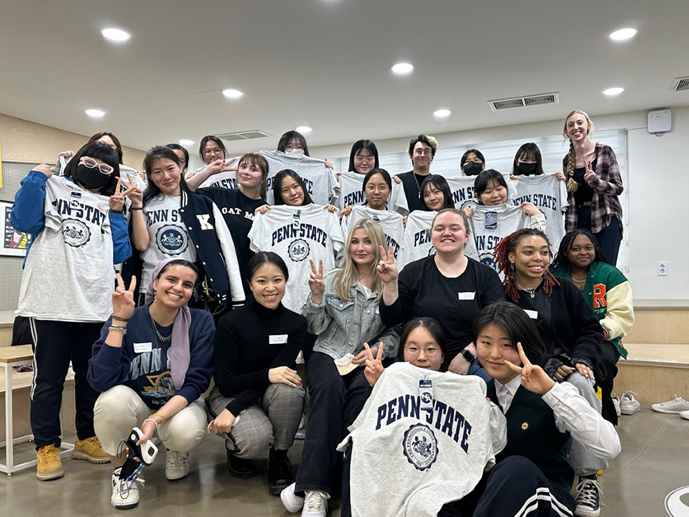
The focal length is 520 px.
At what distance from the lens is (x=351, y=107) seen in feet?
21.5

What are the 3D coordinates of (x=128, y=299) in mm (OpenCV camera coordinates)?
(-967, 184, 2326)

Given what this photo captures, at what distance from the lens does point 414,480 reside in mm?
1809

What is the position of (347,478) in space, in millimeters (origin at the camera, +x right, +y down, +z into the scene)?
(11, 798, 1884)

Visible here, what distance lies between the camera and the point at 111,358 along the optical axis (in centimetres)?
233

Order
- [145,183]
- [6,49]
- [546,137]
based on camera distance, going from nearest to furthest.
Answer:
1. [145,183]
2. [6,49]
3. [546,137]

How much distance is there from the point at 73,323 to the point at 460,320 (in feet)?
6.63

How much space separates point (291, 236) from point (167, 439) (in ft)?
5.04

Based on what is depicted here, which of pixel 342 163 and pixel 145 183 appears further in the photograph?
pixel 342 163

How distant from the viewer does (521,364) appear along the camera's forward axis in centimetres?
198

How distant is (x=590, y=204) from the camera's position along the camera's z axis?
3.93 metres

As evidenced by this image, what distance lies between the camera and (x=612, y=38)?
4.61m

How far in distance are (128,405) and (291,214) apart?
5.32 ft

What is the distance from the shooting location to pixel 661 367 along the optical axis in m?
4.17

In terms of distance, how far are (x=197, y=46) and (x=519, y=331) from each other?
410 cm

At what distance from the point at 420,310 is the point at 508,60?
3.56 metres

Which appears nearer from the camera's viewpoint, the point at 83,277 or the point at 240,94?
the point at 83,277

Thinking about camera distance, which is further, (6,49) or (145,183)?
(6,49)

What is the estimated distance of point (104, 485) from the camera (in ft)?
8.36

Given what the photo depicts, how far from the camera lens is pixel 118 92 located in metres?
5.96

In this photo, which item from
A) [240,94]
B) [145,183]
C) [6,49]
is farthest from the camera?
[240,94]

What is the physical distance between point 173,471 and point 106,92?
4.86 m

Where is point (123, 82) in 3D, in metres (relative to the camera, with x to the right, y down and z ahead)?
(-2.39, -1.91, 5.63)
